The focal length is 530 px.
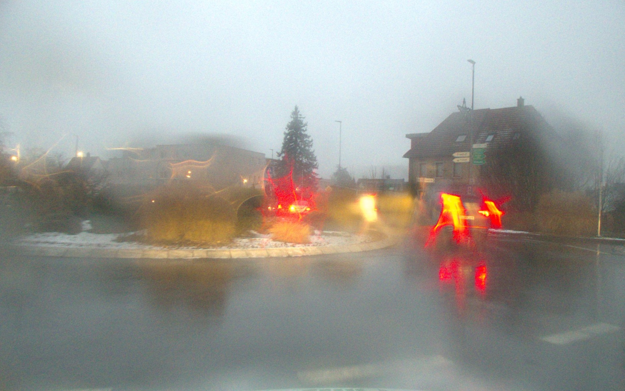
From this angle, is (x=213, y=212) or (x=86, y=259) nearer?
(x=86, y=259)

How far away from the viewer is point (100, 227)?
1332 cm

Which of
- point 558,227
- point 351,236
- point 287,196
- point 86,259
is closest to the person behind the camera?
point 86,259

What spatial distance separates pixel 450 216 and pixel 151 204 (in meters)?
9.84

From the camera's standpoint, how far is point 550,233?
81.9ft

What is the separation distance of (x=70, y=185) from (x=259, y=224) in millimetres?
6854

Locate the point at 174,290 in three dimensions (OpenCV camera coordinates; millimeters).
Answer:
(-3153, 2052, 12133)

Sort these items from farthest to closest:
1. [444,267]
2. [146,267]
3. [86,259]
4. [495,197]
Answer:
[495,197] > [444,267] > [146,267] > [86,259]

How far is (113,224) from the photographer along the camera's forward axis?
13245mm

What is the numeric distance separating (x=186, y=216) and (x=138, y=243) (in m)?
1.23

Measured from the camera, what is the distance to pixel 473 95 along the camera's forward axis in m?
27.6

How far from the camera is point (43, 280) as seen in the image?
13.7m

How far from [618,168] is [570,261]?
36.9 ft

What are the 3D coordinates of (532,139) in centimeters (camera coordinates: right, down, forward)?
(1393, -338, 3334)

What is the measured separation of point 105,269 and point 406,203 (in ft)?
73.7

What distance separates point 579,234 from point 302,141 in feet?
183

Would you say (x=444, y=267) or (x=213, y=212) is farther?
(x=444, y=267)

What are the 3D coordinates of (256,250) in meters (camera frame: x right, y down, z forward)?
(-1.25, 1.16, 11.77)

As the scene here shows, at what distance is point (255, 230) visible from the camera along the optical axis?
14.1 metres

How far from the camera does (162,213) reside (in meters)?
12.1

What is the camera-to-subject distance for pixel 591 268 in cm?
2443

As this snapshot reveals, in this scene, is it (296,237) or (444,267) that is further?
(444,267)

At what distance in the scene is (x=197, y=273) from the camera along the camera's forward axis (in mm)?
12292
